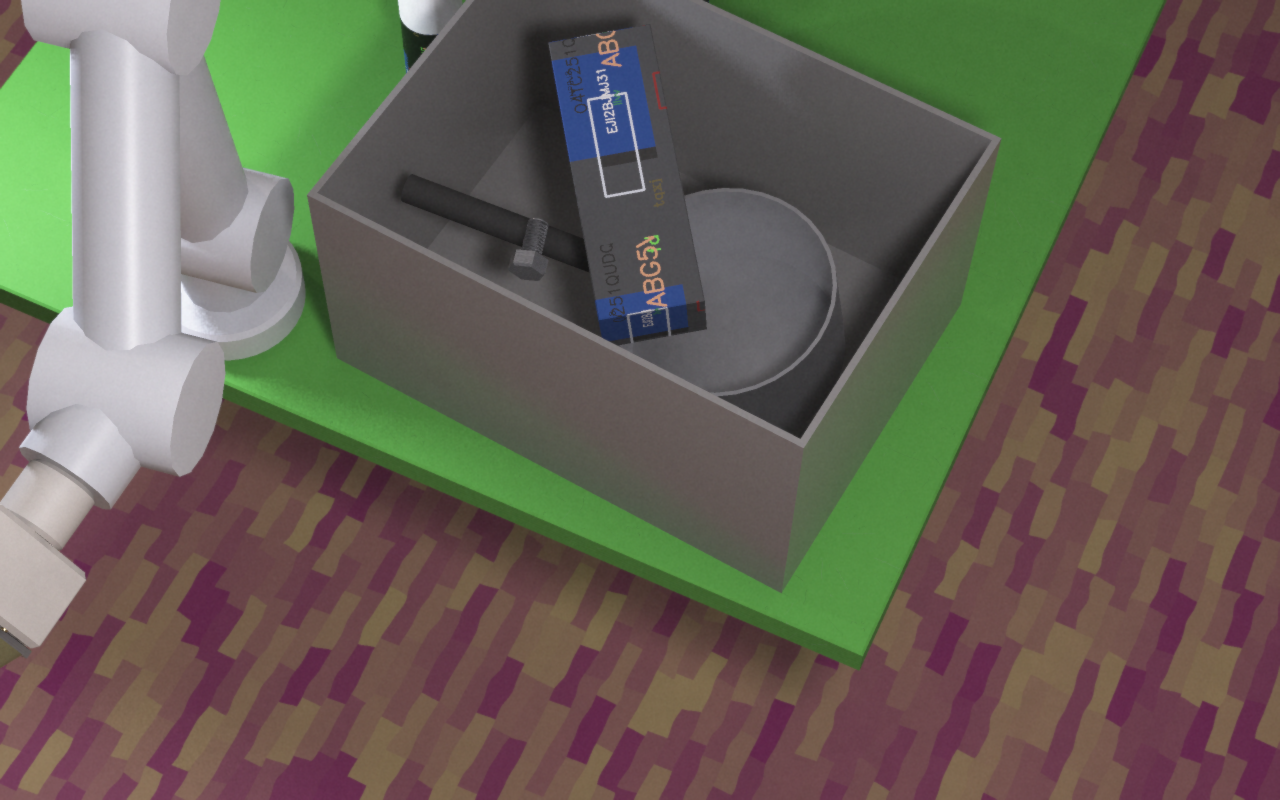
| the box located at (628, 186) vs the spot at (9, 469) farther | The spot at (9, 469). |
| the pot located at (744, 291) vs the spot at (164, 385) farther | The pot located at (744, 291). |
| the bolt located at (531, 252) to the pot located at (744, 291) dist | 0.19 m. |
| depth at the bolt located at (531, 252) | 1.69 m. |
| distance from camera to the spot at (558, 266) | 1.89 m. |
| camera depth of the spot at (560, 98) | 1.67 m. |
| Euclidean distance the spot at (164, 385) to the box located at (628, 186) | 0.37 m. |
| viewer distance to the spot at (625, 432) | 1.67 m. |
